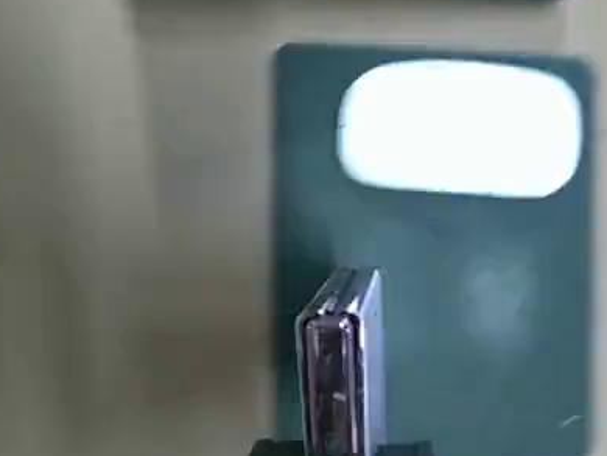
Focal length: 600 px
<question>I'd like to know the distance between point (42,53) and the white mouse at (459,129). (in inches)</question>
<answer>approx 7.7 inches</answer>
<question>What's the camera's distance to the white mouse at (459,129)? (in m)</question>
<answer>About 0.279 metres.</answer>
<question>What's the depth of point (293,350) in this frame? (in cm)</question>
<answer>The camera is 29.0 centimetres from point (293,350).</answer>
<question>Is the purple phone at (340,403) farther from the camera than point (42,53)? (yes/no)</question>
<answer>no</answer>
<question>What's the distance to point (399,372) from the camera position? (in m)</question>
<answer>About 0.289 metres.</answer>
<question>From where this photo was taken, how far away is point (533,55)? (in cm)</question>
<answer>Close to 30.3 centimetres.</answer>
